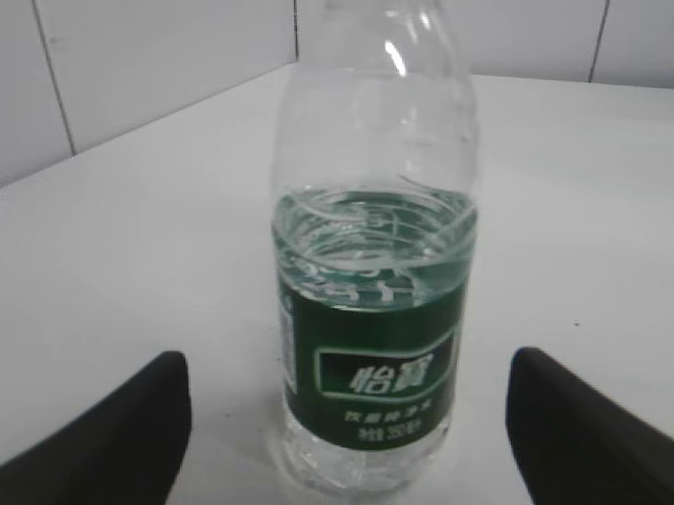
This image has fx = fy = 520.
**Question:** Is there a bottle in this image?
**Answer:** yes

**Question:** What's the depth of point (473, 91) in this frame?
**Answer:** 56.2cm

